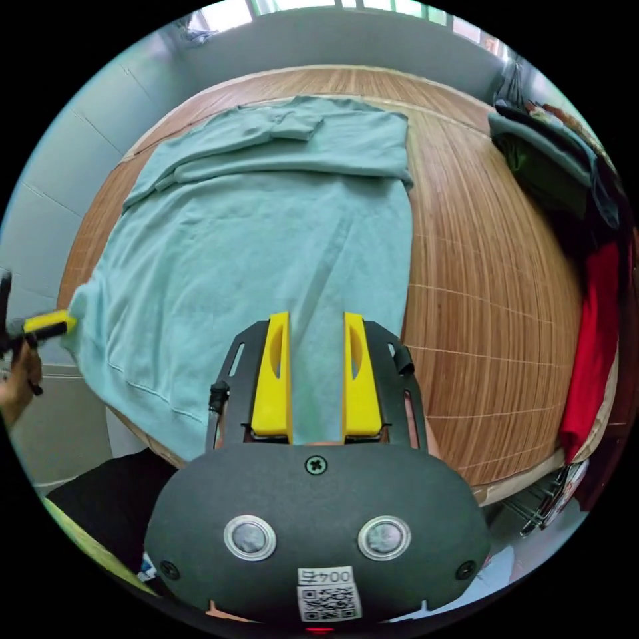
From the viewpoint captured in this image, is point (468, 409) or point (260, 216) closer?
point (468, 409)

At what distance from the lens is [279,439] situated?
6.0 cm

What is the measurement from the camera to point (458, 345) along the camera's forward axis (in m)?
0.164

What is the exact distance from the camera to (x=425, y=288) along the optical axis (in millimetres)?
177

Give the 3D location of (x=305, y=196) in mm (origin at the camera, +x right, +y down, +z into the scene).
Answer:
(-18, -160, 199)

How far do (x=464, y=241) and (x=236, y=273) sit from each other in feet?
0.921

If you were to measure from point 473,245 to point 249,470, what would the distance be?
0.298 meters

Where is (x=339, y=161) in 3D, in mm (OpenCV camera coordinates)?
(25, -215, 187)

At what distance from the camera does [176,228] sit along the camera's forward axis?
19.7 cm

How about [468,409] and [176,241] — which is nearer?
[468,409]

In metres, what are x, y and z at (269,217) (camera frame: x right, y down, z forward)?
(-0.061, -0.130, 0.197)

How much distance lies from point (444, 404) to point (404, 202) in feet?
0.757

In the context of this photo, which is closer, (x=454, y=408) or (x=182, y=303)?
(x=454, y=408)

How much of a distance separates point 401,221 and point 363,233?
0.048m

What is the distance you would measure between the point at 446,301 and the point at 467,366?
0.074m

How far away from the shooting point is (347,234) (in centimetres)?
18.6

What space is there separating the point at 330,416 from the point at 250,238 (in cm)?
20.6

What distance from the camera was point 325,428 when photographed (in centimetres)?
15.3

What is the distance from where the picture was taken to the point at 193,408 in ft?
0.507

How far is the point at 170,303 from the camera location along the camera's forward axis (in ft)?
0.607

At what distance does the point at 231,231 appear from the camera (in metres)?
0.196
